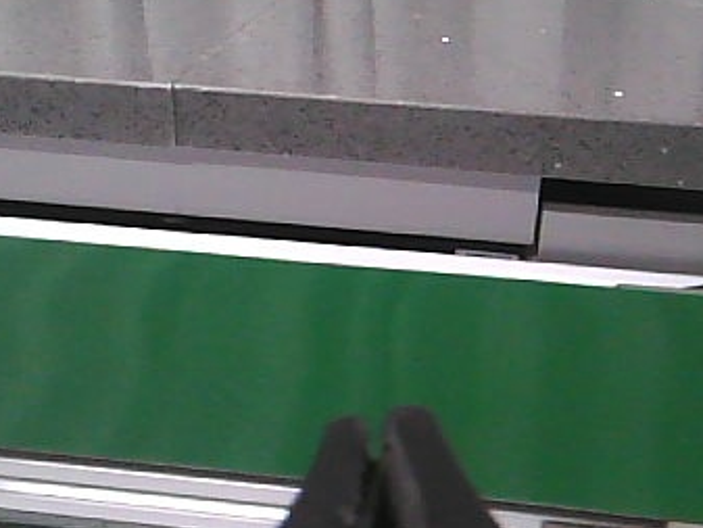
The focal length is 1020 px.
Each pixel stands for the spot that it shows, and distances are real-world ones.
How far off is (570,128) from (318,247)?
0.562ft

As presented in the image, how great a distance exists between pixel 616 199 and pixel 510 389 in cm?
27.6

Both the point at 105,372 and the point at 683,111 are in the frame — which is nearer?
the point at 105,372

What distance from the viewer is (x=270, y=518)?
0.323m

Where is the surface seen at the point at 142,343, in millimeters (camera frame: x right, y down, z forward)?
(-79, 30, 392)

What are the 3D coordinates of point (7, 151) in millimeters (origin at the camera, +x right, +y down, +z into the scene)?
(-217, -71, 651)

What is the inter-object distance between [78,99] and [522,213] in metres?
0.278

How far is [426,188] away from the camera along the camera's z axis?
62.3 cm

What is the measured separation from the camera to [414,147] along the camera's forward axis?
0.602m

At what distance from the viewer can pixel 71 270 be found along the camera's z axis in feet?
1.461

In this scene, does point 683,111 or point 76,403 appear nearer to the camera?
point 76,403

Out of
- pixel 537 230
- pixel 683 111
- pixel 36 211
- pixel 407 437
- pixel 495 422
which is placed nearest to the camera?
pixel 407 437

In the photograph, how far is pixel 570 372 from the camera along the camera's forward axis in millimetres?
382

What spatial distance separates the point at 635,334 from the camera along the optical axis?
408 mm

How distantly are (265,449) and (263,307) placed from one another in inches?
3.74

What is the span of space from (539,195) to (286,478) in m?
0.341

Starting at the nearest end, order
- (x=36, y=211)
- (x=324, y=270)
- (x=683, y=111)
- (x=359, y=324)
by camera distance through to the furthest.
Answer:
(x=359, y=324) < (x=324, y=270) < (x=683, y=111) < (x=36, y=211)

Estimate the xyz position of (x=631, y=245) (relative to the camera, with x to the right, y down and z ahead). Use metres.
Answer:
(0.170, -0.012, 0.624)

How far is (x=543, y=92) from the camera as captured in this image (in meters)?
0.621

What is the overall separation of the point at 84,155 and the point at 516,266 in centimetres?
27.7

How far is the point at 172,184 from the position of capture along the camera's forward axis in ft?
2.120

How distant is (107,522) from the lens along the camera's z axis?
33.5cm
